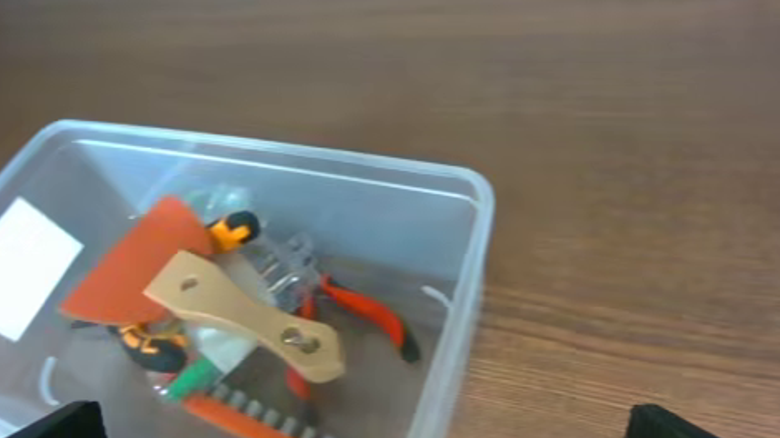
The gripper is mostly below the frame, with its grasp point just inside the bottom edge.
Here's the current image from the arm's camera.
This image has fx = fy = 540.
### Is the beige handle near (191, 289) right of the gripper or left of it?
Left

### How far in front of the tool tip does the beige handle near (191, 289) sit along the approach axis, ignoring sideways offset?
191 millimeters

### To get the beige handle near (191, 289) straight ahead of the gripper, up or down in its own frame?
Down

